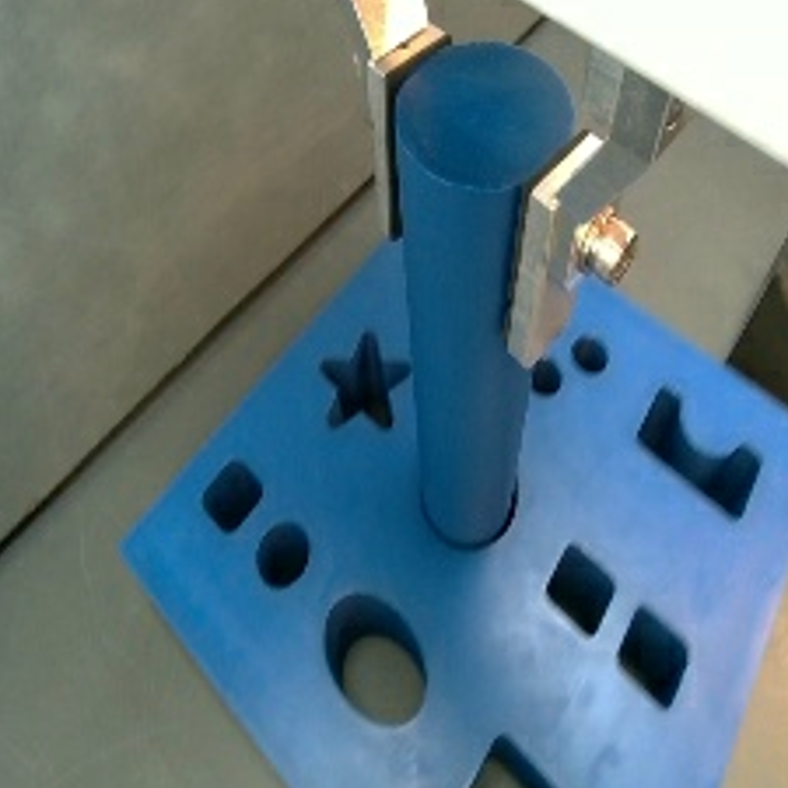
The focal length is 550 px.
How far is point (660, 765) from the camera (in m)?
0.197
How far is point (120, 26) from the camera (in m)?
0.307
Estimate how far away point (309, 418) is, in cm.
26.2
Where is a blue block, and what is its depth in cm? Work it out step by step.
Pixel: (607, 646)
Opposite edges: (190, 465), (761, 647)
Span in pixels = √((761 - 190)² + (647 - 465)²) = 599 px
Physical span ≈ 24.9 cm
Depth = focal length × physical span / span in pixels = 550 × 24.9 / 599 = 22.9 cm
